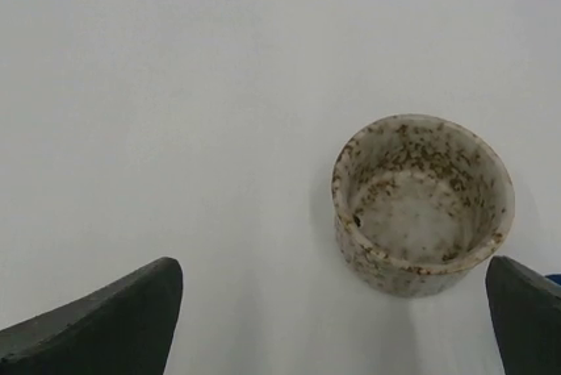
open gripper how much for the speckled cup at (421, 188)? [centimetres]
7.2 centimetres.
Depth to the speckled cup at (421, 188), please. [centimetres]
24.2 centimetres.
